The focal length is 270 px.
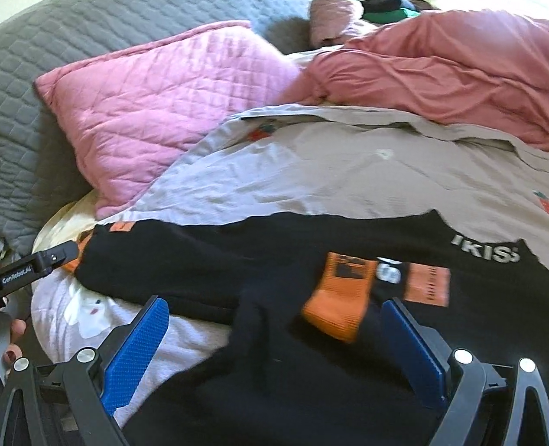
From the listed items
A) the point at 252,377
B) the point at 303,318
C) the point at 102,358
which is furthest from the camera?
the point at 303,318

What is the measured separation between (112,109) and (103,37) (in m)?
0.270

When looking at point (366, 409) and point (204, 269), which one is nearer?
point (366, 409)

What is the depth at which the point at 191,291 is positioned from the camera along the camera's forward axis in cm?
26.5

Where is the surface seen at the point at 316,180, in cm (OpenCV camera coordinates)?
(6.3, -6.3, 39.5)

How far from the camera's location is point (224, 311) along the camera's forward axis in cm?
23.5

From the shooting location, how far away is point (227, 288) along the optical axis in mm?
257

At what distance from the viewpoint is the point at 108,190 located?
44.8cm

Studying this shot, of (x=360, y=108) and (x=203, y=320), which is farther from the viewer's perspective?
(x=360, y=108)

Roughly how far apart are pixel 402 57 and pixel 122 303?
2.553 ft

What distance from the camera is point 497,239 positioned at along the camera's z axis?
24.8 centimetres

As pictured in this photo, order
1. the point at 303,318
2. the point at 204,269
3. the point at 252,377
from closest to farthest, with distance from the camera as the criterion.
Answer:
the point at 252,377
the point at 303,318
the point at 204,269

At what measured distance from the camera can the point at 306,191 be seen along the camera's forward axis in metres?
0.380

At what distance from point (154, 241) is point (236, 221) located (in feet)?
0.375

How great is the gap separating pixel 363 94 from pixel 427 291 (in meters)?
0.497

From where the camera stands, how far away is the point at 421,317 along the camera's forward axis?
0.198 metres

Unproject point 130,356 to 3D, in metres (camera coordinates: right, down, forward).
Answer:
(-0.052, 0.048, 0.076)

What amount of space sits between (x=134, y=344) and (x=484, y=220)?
386 millimetres

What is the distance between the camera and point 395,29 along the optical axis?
1.769ft

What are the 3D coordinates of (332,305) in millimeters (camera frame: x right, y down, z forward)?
(49, 70, 214)

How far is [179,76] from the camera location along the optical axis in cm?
54.8

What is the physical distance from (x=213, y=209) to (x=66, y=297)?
261 millimetres

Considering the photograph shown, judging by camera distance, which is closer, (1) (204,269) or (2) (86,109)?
(1) (204,269)
